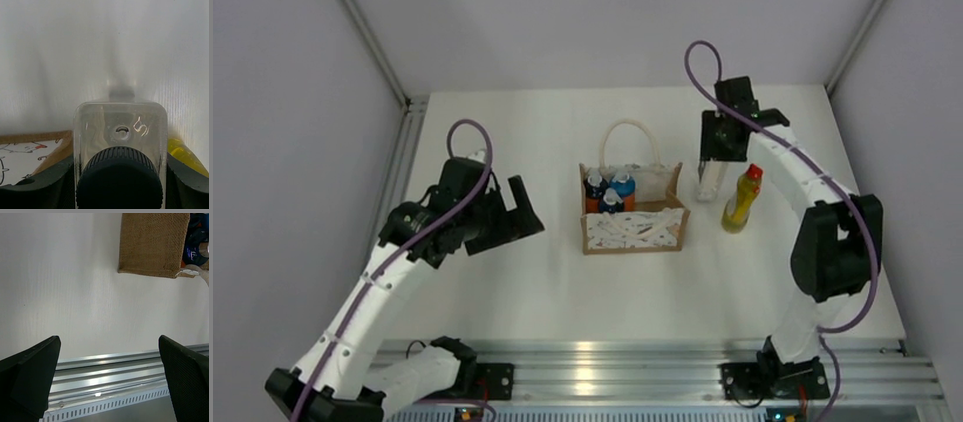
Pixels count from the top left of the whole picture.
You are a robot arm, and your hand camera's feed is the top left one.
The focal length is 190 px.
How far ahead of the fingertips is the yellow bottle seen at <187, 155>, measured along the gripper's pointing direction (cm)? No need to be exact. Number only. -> 3
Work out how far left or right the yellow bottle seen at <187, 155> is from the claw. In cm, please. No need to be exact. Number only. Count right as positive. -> +8
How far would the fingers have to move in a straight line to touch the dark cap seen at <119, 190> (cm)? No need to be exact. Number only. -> 6
